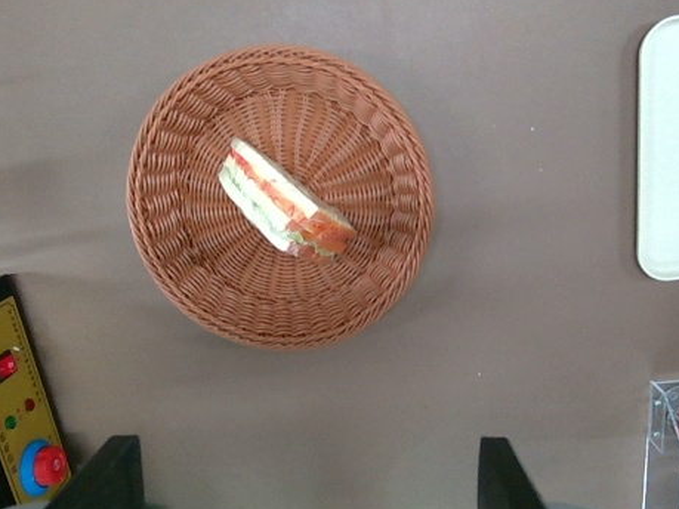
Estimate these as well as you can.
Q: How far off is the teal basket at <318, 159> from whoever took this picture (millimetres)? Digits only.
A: not in view
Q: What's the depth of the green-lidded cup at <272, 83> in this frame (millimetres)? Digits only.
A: not in view
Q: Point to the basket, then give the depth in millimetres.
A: <176, 255>, 592 mm
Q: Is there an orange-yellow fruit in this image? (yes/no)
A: no
